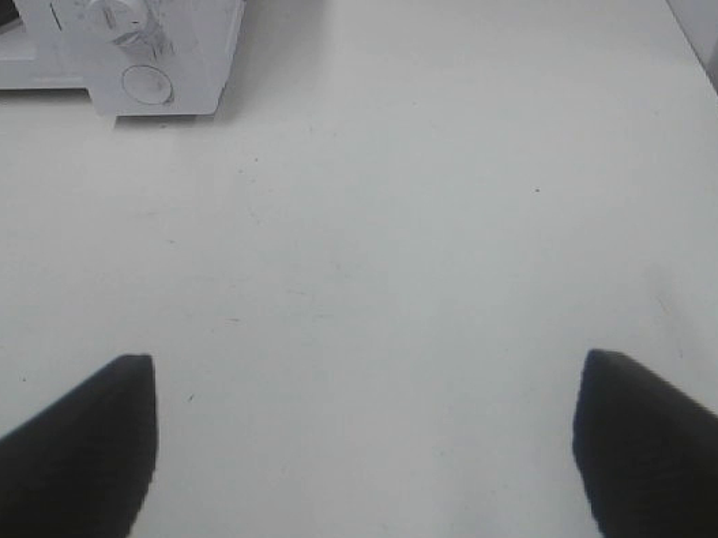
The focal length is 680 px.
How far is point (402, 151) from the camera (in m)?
0.516
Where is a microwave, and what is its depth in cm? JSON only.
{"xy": [123, 12], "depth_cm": 44.1}
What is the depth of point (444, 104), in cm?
55.2
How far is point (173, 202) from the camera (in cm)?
48.8
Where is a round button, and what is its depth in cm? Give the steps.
Location: (146, 83)
Edges: (123, 85), (170, 85)
Apparent size = 170 - 123 = 47 px
True size ≈ 3.5 cm
Depth = focal length · true size / apparent size = 680 · 3.5 / 47 = 50.6 cm
